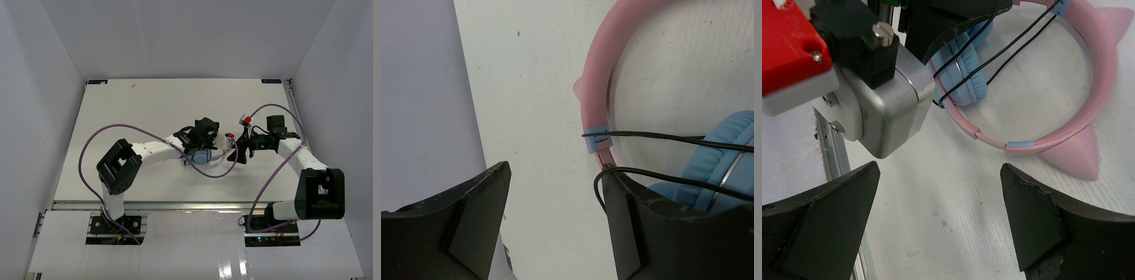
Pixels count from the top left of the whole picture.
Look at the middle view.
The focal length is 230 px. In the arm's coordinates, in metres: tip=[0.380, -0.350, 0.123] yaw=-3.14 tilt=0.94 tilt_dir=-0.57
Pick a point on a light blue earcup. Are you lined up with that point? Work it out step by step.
Light blue earcup: pixel (721, 132)
Going straight down, the gripper lands at: (639, 130)
Offset right in the image ≈ 0.075 m
Offset up in the image ≈ 0.037 m
Image right, in the arm's axes = (cos(yaw), sin(yaw)) = (cos(-3.14), sin(-3.14)) = (-1.000, -0.002)
Image up, in the arm's axes = (-sin(yaw), cos(yaw)) = (0.002, -1.000)
Move = offset right × image right + offset up × image up = 0.075 × (-1.000, -0.002) + 0.037 × (0.002, -1.000) = (-0.075, -0.037) m
Target = tip + move = (0.380, -0.350) + (-0.075, -0.037) = (0.305, -0.387) m
Length of the move = √((-0.075)² + (-0.037)²) = 0.084 m
Lined up (within 0.02 m)? 0.084 ≥ 0.02, so no
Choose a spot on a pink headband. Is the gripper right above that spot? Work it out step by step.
Pink headband: pixel (593, 87)
Going straight down, the gripper lands at: (639, 130)
Offset right in the image ≈ -0.036 m
Offset up in the image ≈ 0.036 m
Image right, in the arm's axes = (cos(yaw), sin(yaw)) = (cos(-3.14), sin(-3.14)) = (-1.000, -0.002)
Image up, in the arm's axes = (-sin(yaw), cos(yaw)) = (0.002, -1.000)
Move = offset right × image right + offset up × image up = -0.036 × (-1.000, -0.002) + 0.036 × (0.002, -1.000) = (0.036, -0.036) m
Target = tip + move = (0.380, -0.350) + (0.036, -0.036) = (0.416, -0.386) m
Length of the move = √(0.036² + (-0.036)²) = 0.051 m
Lined up (within 0.02 m)? 0.051 ≥ 0.02, so no
